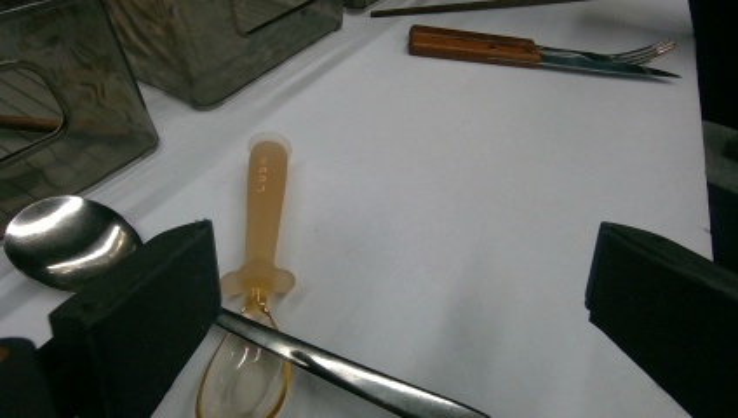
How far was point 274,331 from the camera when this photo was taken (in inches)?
5.03

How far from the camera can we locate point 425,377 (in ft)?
0.431

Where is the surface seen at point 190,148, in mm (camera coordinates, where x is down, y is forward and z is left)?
(-31, 196, 93)

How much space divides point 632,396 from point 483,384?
0.054 meters

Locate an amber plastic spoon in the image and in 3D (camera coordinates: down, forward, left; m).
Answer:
(261, 201), at (-0.003, 0.162, 0.046)

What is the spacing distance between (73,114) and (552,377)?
8.32 inches

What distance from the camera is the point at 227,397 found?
0.398 ft

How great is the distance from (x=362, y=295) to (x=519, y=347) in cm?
6.2

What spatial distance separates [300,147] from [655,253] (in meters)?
0.168

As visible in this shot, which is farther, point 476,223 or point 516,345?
point 476,223

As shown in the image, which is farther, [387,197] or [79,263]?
[387,197]

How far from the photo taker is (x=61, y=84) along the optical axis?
5.65 inches

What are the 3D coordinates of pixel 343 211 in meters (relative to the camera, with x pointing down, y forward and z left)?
(0.001, 0.178, 0.012)

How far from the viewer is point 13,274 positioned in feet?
0.472

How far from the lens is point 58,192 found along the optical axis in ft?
0.528

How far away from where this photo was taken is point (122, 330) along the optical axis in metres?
0.056

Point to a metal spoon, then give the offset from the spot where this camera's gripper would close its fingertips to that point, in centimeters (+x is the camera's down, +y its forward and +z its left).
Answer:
[70,239], offset (0.4, 2.7, 12.2)

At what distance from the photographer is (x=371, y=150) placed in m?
0.208

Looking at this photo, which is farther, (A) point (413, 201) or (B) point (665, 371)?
(A) point (413, 201)
